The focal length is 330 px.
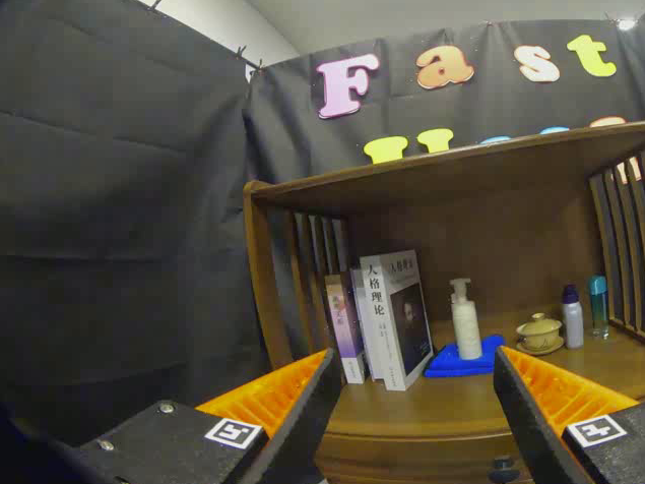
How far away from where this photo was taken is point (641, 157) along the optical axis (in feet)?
0.950

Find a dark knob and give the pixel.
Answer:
[504, 472]

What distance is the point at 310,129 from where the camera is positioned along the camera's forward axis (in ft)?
4.170

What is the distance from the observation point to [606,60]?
82.2 centimetres

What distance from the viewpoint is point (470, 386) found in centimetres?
44.7

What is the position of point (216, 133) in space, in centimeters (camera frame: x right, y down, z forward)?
(-43.6, -45.9, 119.8)

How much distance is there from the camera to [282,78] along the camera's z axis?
1.355 m

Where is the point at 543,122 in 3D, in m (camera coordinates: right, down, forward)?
(0.797, -0.507, 0.952)

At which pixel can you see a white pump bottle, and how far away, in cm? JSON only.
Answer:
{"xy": [466, 320], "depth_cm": 53.1}

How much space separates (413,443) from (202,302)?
2.612 ft

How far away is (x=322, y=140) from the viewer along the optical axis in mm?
1259

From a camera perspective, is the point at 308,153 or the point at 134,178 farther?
the point at 308,153

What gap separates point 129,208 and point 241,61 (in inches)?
43.23

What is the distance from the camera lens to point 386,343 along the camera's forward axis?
492 mm

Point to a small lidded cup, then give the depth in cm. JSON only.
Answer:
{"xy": [539, 333], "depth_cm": 45.5}

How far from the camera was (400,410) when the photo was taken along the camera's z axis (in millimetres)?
426

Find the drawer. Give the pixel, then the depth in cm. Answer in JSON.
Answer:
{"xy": [415, 454], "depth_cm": 32.9}

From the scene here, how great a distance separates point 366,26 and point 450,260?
9.606ft

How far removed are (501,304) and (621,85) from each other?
1.236 m

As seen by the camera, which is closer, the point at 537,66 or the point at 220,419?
the point at 220,419

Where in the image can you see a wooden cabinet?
[457, 463]
